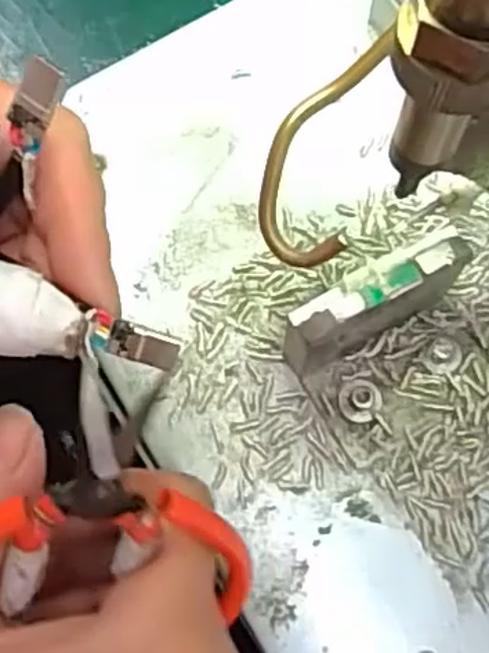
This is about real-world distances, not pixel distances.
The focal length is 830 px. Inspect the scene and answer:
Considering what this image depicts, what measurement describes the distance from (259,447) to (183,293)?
0.05 meters

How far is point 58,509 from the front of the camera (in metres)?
0.17

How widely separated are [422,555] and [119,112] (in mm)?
164

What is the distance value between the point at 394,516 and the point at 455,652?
37mm

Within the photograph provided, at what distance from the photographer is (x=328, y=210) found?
26.1cm

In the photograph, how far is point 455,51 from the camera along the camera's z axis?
0.368 ft

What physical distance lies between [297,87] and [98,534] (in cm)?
15.5

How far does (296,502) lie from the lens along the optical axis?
235 mm

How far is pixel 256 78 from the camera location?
0.899 feet

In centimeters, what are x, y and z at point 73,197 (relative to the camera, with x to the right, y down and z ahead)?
(-3.6, -2.7, 17.3)

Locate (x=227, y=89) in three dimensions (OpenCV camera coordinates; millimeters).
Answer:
(-6, -79, 273)

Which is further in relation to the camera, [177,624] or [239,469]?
[239,469]

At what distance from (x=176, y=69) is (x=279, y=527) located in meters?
0.15

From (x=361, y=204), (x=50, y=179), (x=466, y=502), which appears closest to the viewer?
(x=50, y=179)

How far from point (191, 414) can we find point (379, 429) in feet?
0.18

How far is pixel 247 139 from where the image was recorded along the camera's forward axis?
0.27 meters

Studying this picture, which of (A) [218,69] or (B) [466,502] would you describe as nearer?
(B) [466,502]

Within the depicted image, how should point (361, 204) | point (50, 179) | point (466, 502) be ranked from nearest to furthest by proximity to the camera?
point (50, 179) < point (466, 502) < point (361, 204)

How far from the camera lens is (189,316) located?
0.25 m

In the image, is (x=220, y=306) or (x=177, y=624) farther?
(x=220, y=306)

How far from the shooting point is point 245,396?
244mm

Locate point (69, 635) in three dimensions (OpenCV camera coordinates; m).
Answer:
(-0.037, 0.065, 0.176)

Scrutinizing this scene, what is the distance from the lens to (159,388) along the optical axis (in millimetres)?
245
